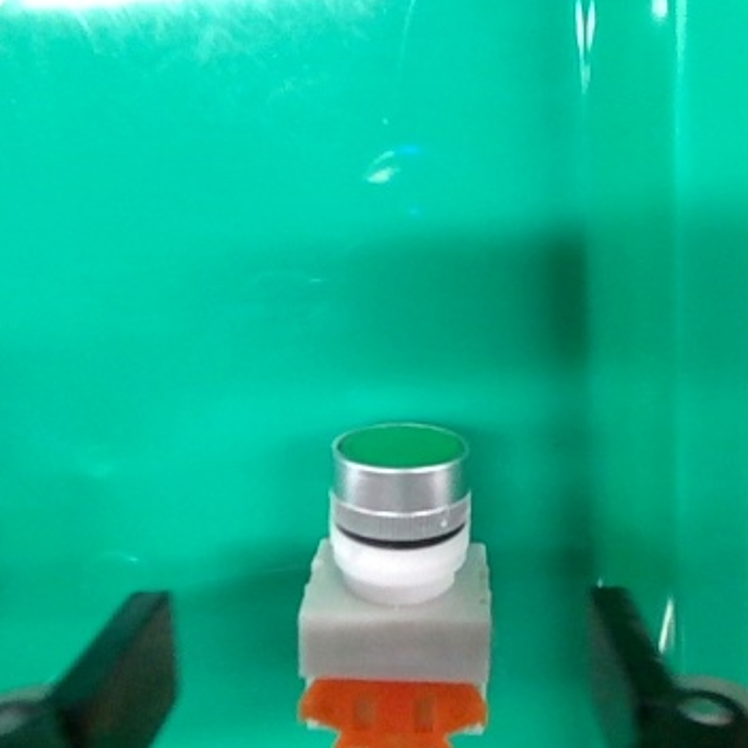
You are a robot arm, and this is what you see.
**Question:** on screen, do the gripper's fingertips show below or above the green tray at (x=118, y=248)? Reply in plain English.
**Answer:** The gripper's fingertips appear below the green tray at (x=118, y=248) in the photo.

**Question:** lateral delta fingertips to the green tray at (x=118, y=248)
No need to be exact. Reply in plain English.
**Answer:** My estimate is 53 millimeters to the left.

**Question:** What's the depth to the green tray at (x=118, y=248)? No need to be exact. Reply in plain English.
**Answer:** The green tray at (x=118, y=248) sits about 165 millimeters away.

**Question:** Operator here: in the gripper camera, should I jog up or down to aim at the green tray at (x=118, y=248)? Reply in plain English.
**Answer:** Go up.

